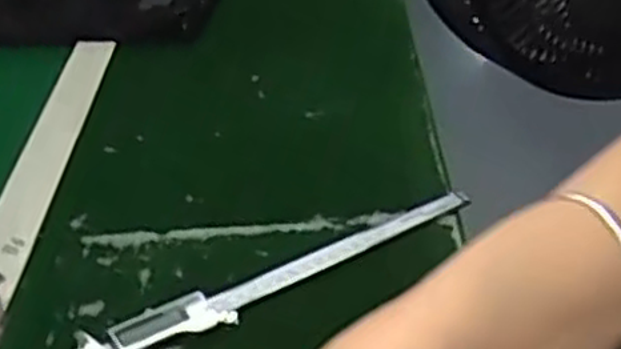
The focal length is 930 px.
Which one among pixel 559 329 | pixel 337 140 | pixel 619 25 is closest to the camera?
pixel 559 329

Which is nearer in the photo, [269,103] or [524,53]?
[524,53]

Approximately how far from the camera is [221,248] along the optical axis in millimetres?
639

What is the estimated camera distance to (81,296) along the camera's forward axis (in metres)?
0.605

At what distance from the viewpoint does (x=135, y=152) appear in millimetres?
767

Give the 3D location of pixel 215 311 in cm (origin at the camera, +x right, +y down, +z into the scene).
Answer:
(-5.7, 8.2, 56.9)

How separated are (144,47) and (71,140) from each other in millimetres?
192

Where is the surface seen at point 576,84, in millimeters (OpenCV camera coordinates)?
(193, -65, 665)

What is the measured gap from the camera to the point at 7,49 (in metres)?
0.938

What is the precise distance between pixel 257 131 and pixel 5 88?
290 mm

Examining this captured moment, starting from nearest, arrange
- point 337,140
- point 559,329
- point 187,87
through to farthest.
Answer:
point 559,329 < point 337,140 < point 187,87

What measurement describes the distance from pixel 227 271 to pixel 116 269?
75mm

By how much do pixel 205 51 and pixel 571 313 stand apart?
0.665m

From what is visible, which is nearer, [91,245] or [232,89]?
[91,245]

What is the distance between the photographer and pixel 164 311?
569mm

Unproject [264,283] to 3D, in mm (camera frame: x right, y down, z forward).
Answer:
(-29, 69, 595)

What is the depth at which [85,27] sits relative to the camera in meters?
0.956

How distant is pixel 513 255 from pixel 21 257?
1.453 ft

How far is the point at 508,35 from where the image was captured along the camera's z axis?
2.058 feet

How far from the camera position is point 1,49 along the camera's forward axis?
0.939 metres

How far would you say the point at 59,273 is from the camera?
0.626 meters

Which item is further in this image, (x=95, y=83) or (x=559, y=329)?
(x=95, y=83)

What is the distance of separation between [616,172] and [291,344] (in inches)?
10.67
